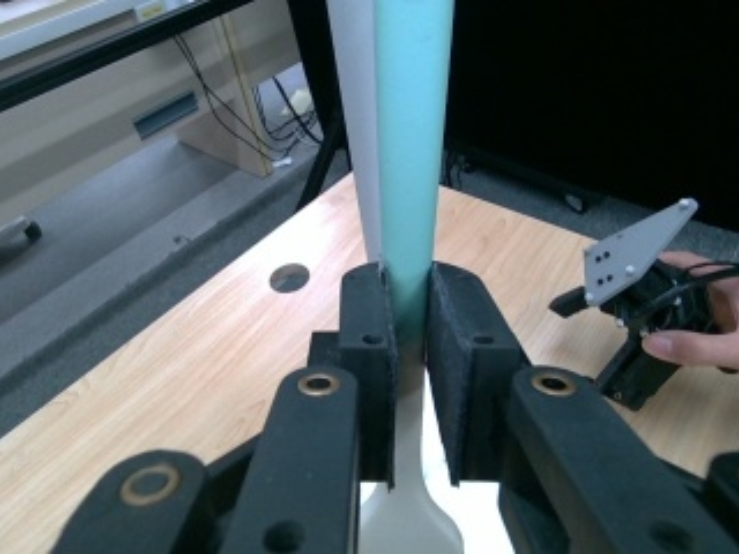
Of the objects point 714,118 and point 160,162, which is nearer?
point 714,118

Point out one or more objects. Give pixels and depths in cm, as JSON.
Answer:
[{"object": "handle", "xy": [409, 139], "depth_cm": 7.9}]

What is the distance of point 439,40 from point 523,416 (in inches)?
2.08

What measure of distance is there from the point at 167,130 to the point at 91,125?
0.23 m

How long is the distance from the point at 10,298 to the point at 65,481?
55.05 inches

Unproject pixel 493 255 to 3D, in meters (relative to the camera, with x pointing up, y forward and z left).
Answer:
(0.026, 0.593, -0.145)

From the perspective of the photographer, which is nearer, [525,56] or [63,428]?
[63,428]

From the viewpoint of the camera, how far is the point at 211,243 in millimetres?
1660

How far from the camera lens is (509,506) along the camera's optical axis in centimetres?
7.4

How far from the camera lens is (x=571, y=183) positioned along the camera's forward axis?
1531mm

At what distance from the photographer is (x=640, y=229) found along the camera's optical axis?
34.8 centimetres

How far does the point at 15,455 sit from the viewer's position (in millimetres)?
471

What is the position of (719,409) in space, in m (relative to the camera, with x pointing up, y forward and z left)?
(-0.113, 0.431, -0.297)

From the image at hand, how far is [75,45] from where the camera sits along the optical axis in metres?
1.23

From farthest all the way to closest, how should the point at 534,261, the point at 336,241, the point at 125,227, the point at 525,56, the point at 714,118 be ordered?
the point at 125,227
the point at 525,56
the point at 714,118
the point at 336,241
the point at 534,261

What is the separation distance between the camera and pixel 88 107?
51.64 inches

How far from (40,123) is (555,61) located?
132.8 cm

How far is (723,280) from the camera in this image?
364 millimetres
